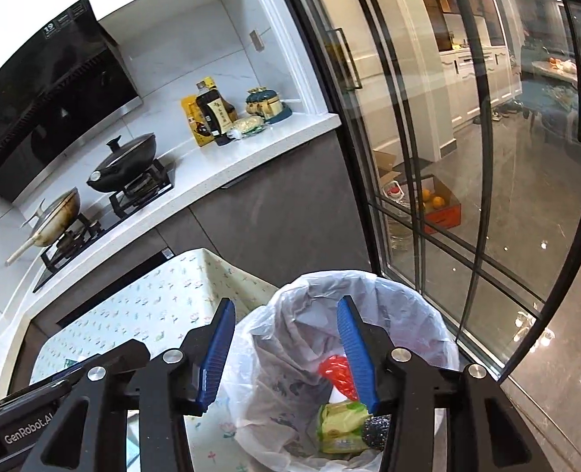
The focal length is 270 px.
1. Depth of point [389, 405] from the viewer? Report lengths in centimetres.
6.3 cm
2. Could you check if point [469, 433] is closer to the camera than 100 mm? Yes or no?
yes
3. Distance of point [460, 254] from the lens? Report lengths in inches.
25.0 in
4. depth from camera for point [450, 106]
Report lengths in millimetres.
428 mm
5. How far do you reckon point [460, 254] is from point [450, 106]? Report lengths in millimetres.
405 mm
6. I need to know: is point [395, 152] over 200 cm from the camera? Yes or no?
no
